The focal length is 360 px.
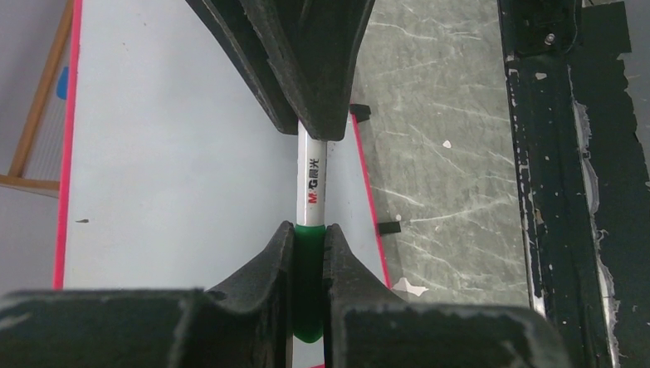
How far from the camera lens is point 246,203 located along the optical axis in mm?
336

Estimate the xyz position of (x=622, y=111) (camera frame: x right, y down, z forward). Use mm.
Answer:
(316, -77, 373)

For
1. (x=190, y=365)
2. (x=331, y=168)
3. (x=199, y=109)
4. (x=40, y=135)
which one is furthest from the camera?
(x=40, y=135)

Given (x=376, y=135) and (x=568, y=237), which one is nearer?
(x=568, y=237)

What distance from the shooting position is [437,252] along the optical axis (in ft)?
1.342

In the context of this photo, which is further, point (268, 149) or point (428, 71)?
point (428, 71)

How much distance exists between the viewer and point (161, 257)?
0.930 feet

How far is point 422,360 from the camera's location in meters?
0.031

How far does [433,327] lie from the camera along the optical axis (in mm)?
32

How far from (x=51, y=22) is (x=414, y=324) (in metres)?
0.717

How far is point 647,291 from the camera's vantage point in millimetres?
329

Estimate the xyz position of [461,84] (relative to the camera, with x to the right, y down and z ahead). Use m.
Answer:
(0.173, -0.125, 0.449)

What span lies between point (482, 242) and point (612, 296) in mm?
125

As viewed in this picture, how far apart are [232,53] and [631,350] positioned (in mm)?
424

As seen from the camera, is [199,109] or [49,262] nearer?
[199,109]

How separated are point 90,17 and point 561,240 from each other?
1.660 ft

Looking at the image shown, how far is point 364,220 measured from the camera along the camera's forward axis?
40.7 centimetres

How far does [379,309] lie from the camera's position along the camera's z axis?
0.034 meters

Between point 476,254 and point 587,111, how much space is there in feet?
0.647

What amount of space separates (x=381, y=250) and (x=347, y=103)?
0.312 meters

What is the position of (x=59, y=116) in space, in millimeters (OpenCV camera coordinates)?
(-360, -91, 486)

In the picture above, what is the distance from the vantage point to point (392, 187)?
44.8 centimetres

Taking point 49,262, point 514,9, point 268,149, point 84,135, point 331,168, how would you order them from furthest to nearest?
point 49,262, point 514,9, point 331,168, point 268,149, point 84,135
